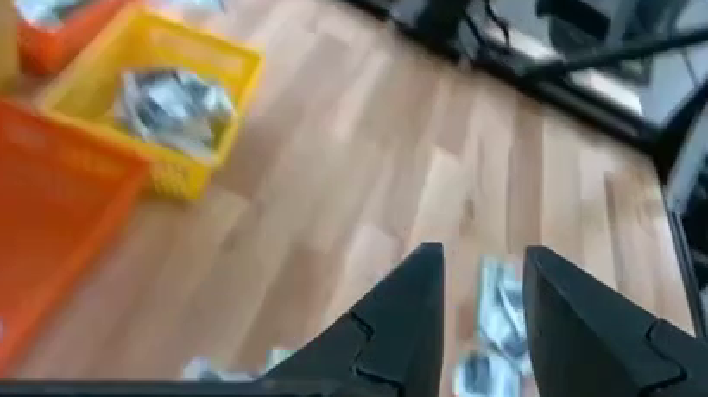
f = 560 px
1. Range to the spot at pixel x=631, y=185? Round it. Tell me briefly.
Roughly 67 cm from the viewpoint.
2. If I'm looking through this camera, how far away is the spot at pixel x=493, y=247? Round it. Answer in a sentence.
I'd say 51 cm.
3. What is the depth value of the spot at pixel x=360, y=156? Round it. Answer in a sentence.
That's 54 cm.
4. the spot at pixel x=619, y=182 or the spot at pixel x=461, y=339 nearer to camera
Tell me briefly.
the spot at pixel x=461, y=339
